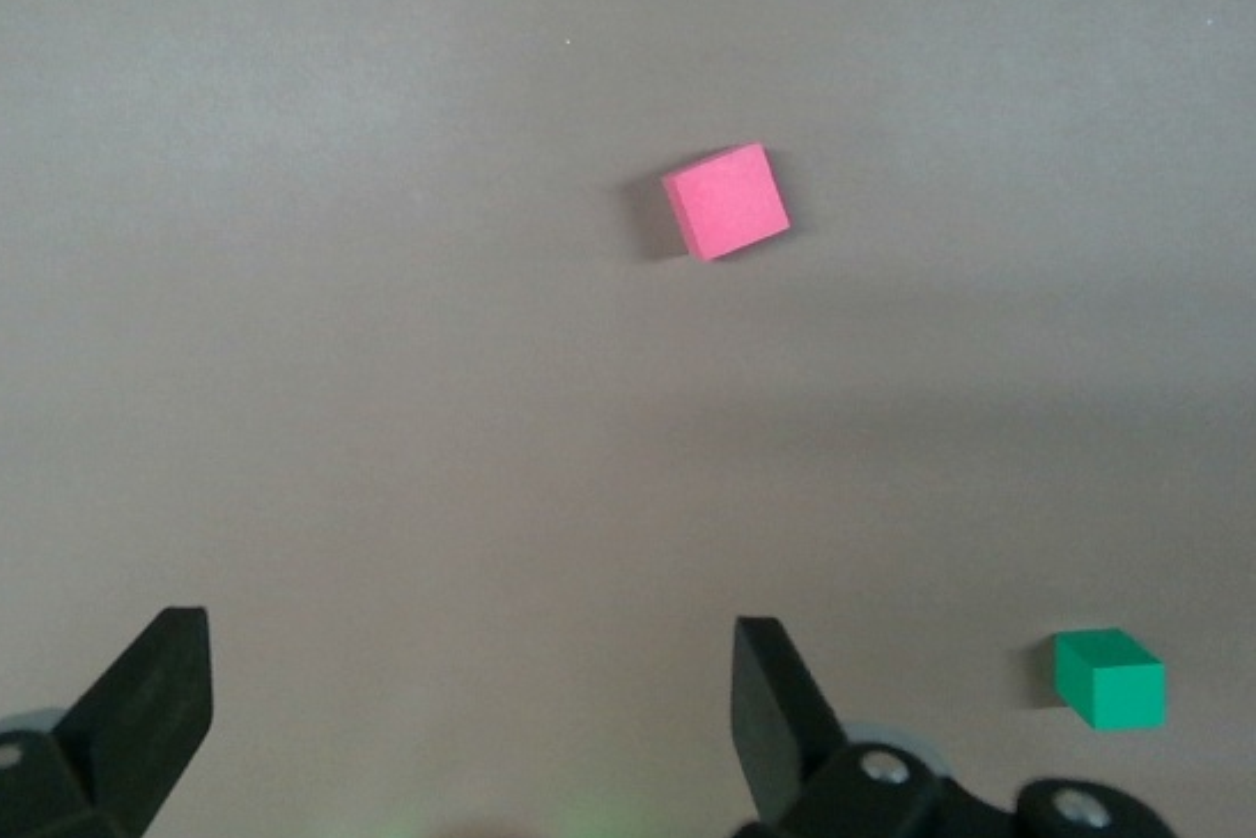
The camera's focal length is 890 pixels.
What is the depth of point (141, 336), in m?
0.655
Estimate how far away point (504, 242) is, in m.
0.636
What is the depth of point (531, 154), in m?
0.625
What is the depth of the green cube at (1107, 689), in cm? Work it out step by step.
Physical size ≈ 7.2 cm
Endpoints: (1107, 630), (1107, 731)
Size in pixels = 731 - 630 = 101 px
Depth = focal length × physical size / size in pixels = 890 × 7.2 / 101 = 63.4 cm
